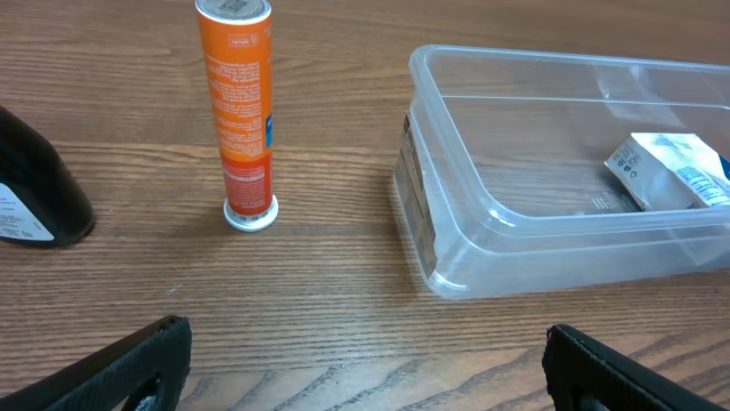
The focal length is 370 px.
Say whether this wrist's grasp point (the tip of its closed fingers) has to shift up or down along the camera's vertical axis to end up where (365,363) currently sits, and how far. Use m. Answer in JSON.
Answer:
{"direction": "down", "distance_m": 0.051}

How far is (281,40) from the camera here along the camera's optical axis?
0.37m

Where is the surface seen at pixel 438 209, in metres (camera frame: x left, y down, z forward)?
(-0.038, 0.001, 0.196)

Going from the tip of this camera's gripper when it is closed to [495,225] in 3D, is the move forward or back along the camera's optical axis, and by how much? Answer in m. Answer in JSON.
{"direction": "forward", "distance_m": 0.058}

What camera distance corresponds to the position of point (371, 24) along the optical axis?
1.390 ft

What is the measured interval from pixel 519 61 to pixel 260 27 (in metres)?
0.17

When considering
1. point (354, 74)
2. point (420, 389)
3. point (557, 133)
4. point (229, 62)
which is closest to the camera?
point (229, 62)

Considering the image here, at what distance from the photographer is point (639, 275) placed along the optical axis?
264 mm

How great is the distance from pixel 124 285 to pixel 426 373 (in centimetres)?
17.2

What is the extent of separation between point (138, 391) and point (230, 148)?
127mm

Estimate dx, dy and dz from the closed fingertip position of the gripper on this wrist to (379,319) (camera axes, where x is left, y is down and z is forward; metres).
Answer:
(-0.008, 0.032, 0.121)

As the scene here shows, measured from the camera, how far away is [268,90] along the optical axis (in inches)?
6.51

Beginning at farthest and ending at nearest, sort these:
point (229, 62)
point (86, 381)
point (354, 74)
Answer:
point (354, 74)
point (229, 62)
point (86, 381)

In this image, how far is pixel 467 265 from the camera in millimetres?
199

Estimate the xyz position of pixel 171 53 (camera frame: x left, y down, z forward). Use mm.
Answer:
(174, -137, 328)

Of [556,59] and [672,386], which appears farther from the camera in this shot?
[556,59]

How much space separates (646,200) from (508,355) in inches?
7.59

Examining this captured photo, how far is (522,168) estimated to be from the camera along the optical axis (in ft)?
1.05

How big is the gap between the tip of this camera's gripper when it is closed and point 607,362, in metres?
0.05

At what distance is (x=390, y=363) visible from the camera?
0.20 meters

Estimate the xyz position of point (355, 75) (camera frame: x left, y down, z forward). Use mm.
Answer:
(11, -126, 357)

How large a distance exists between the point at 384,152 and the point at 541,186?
0.13m

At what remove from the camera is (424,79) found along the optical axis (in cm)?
19.8

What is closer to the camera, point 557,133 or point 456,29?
point 557,133

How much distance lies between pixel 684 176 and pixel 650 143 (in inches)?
1.46

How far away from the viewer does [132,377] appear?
0.240ft

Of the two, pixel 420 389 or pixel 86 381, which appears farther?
pixel 420 389
